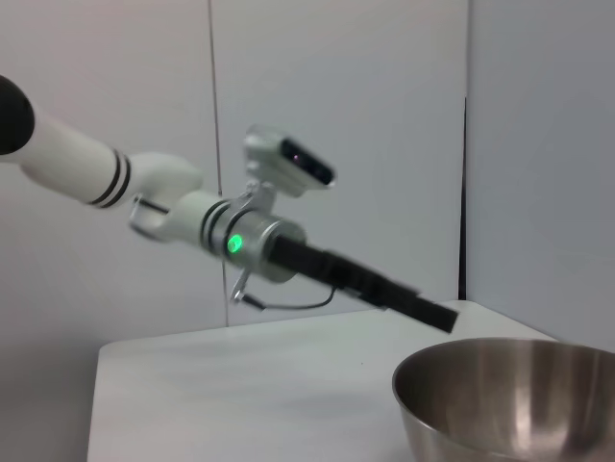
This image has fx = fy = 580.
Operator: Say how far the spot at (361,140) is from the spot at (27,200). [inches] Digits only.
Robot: 18.9
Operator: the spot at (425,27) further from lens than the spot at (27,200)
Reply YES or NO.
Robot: YES.
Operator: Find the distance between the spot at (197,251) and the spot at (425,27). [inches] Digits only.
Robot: 19.2
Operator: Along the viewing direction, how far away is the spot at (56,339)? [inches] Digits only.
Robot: 31.6
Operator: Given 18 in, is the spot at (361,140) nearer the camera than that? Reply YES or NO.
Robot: NO.
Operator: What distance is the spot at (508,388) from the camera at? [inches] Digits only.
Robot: 19.2
